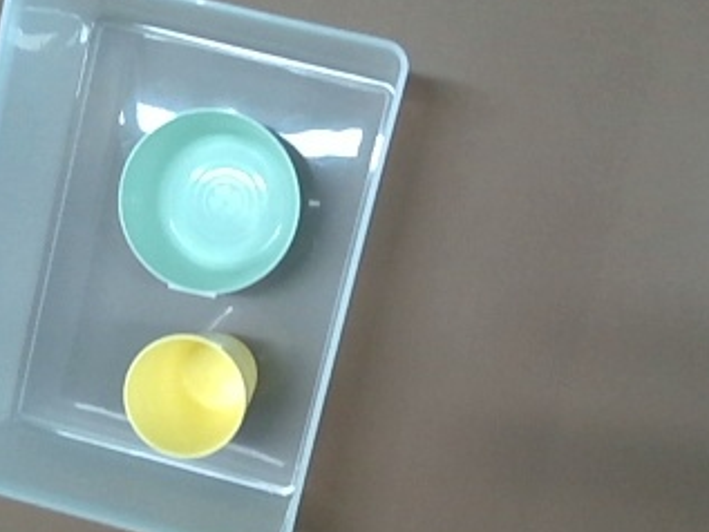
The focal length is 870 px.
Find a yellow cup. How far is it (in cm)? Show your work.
Pixel: (188, 383)
Edge pixels: (190, 334), (190, 457)
Span in the image = 457 - 334 = 123 px
Actual span ~ 7.6 cm
Depth = focal length * actual span / span in the image = 870 * 7.6 / 123 = 53.8 cm
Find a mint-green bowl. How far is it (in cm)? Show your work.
Pixel: (209, 191)
Edge pixels: (210, 110), (210, 293)
Span in the image = 293 - 110 = 183 px
Actual span ~ 12.4 cm
Depth = focal length * actual span / span in the image = 870 * 12.4 / 183 = 59.0 cm
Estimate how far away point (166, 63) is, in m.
0.60
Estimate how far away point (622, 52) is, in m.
0.58
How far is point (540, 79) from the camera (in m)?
0.59
